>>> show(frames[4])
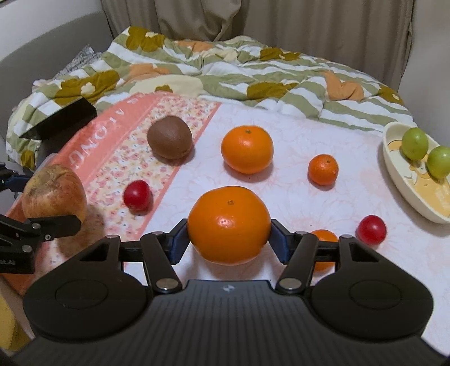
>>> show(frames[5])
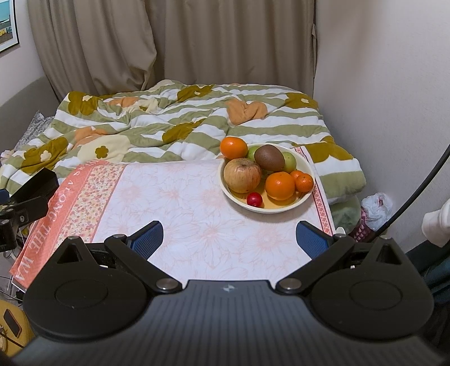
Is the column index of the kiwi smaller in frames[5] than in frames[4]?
no
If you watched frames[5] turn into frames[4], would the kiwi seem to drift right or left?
left
